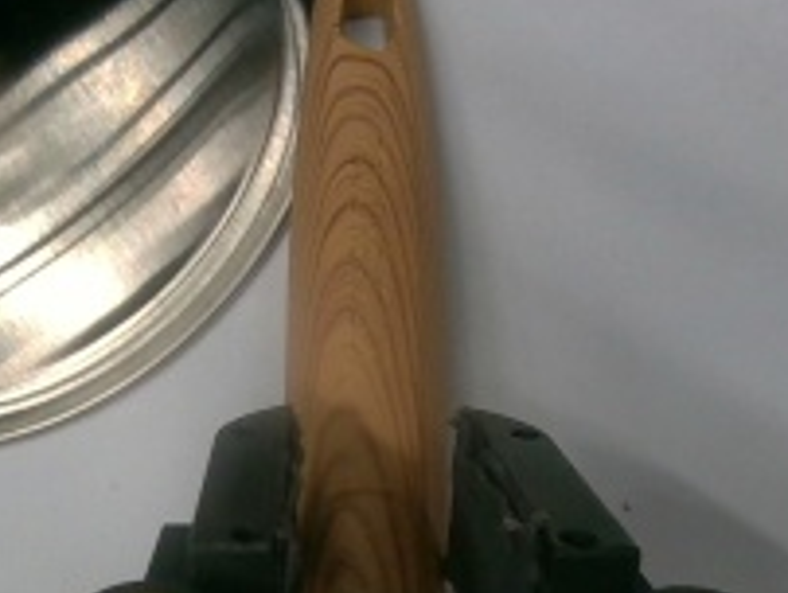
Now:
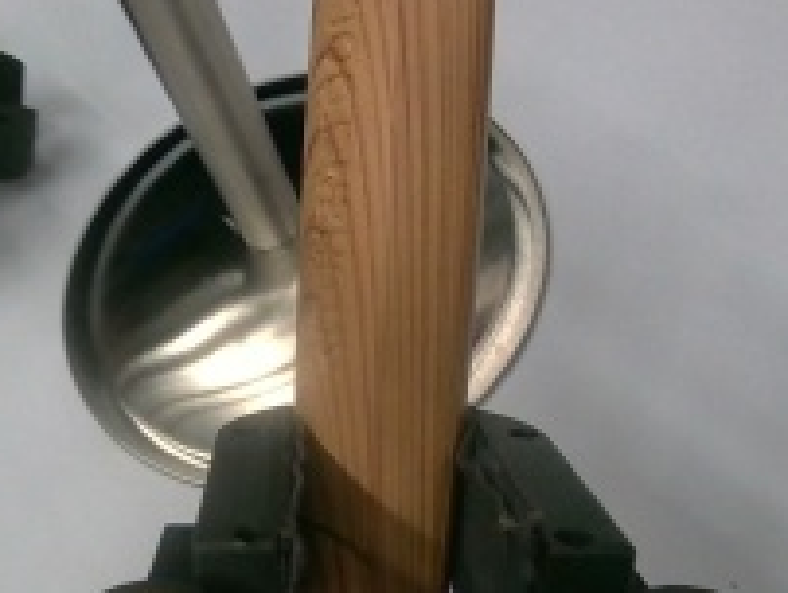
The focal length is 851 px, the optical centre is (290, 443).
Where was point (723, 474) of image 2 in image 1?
[608, 338]
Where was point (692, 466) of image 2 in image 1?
[563, 332]
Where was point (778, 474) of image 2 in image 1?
[687, 328]
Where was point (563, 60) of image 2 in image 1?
out of view
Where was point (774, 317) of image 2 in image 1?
[667, 93]
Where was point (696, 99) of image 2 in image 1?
out of view
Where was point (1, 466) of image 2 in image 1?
out of view
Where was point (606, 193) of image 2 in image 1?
out of view
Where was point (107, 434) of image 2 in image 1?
out of view
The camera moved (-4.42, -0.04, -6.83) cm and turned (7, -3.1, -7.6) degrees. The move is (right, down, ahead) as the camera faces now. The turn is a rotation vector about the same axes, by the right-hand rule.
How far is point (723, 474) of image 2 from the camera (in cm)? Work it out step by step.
Match in image 1: (608, 338)
Lens distortion: small
With the camera's turn undone = (608, 338) rotated by (-7, 3.1, 7.6) degrees = (664, 488)
Shift in x = 664 − 723 = -59 px
Pixels from centre = 664 − 290 = 374 px
Depth = (focal length × move right − pixels from centre × move ahead) ÷ shift = (851 × (-4.42) − 374 × (-6.83)) ÷ (-59) = (-3761.42 − (-2554.42)) ÷ (-59) = -1207 ÷ (-59) = 20.5 cm
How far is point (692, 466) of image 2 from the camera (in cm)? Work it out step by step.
Match in image 1: (563, 332)
Lens distortion: small
With the camera's turn undone = (563, 332) rotated by (-7, 3.1, 7.6) degrees = (618, 476)
Shift in x = 618 − 692 = -74 px
Pixels from centre = 618 − 290 = 328 px
Depth = (focal length × move right − pixels from centre × move ahead) ÷ shift = (851 × (-4.42) − 328 × (-6.83)) ÷ (-74) = (-3761.42 − (-2240.24)) ÷ (-74) = -1521.18 ÷ (-74) = 20.6 cm
